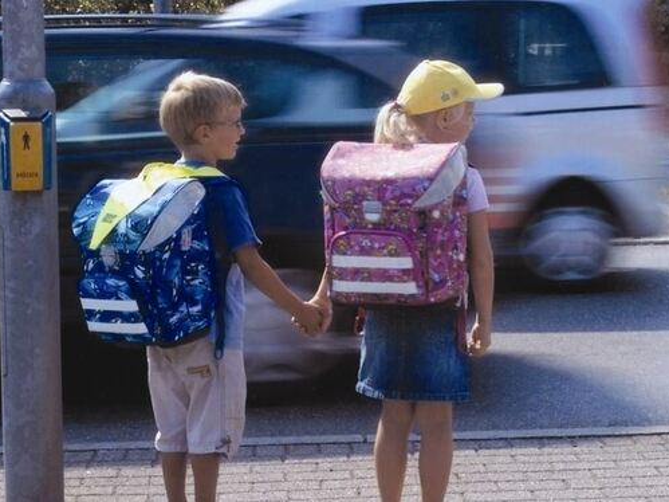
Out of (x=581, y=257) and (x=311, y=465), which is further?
(x=581, y=257)

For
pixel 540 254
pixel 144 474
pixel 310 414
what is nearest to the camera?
pixel 144 474

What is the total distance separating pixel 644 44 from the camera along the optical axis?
33.6 feet

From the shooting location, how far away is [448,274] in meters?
4.54

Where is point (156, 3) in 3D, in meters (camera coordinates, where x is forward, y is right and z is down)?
(15.62, -1.86, -2.58)

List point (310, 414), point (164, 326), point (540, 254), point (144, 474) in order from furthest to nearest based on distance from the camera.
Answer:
point (540, 254)
point (310, 414)
point (144, 474)
point (164, 326)

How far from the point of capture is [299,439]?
646 cm

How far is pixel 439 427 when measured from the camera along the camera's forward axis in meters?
4.89

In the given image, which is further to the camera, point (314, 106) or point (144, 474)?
point (314, 106)

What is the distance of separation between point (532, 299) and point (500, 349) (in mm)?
1625

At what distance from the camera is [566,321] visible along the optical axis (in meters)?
9.34

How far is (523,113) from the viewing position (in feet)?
32.5

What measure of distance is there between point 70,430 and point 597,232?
179 inches

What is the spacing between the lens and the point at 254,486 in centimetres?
585

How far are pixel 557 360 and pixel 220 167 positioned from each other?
7.72 ft

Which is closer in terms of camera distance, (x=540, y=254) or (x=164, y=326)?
(x=164, y=326)

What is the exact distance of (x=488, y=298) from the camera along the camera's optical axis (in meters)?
4.73

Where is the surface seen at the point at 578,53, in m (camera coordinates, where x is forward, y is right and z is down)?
(10.10, 1.64, -1.33)

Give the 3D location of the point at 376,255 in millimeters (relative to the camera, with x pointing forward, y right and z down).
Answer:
(4538, 126, 14)

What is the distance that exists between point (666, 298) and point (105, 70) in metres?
4.50

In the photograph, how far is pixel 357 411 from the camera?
7120 millimetres

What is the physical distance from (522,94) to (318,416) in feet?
12.1

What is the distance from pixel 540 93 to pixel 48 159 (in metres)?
5.82
